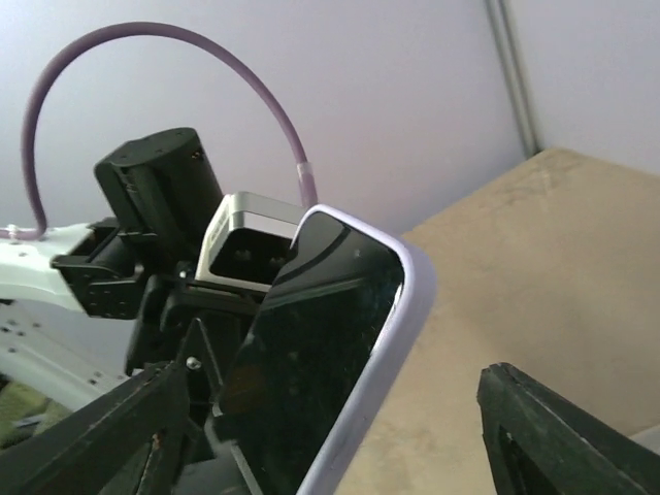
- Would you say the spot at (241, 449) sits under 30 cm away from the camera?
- Yes.
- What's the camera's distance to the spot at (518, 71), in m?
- 0.73 m.
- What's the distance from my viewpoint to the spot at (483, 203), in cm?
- 74 cm.
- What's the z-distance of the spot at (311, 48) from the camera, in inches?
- 26 in.
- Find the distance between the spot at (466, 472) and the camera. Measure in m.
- 0.40 m.
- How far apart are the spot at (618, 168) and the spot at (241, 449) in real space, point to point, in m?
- 0.72 m.
